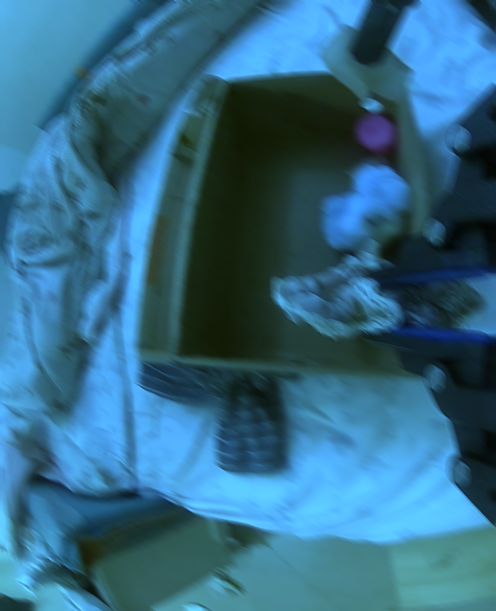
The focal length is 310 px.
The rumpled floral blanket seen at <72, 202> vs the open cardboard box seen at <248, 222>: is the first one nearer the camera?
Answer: No.
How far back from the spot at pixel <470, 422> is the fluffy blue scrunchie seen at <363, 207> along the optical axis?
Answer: The fluffy blue scrunchie seen at <363, 207> is 17.1 cm farther back.
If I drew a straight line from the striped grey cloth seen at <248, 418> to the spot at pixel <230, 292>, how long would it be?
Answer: Straight line: 14.2 cm.
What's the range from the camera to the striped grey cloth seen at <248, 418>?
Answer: 33.4 cm, roughly.
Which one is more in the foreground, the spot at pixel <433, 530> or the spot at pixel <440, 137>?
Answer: The spot at pixel <433, 530>.
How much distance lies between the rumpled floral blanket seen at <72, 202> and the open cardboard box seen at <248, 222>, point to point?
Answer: ~53.6 cm
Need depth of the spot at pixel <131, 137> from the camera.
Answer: Depth: 64.7 cm.
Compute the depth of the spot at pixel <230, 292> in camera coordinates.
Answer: 32.7 cm, roughly.
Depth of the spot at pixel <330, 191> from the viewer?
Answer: Approximately 31.6 cm.
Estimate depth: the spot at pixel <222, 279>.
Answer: 30.7 cm from the camera.
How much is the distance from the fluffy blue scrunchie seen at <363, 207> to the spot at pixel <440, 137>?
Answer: Looks like 16.5 cm.
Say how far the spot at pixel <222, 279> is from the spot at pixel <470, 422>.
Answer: Straight line: 26.8 cm.
